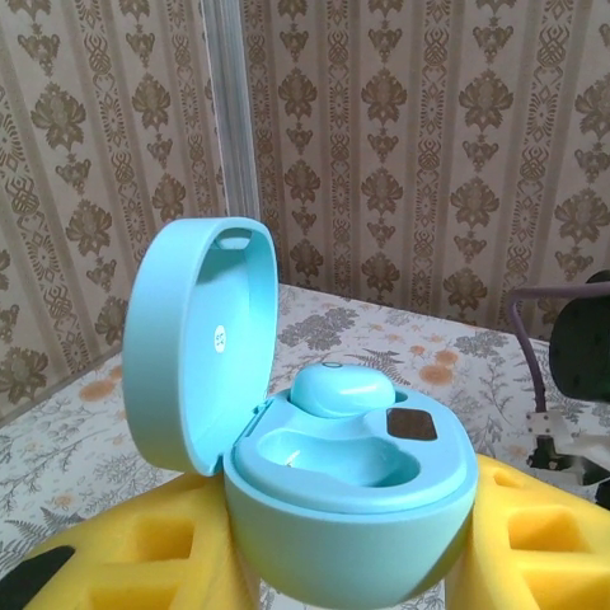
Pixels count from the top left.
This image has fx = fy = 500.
> Looking from the camera, on which side of the seated earbud at 331,390 would you fail to find the lid, right or left?
Right.
> If a cover slid in from the right edge of the image, would the seated earbud at 331,390 be hidden before or after the lid?
Before.
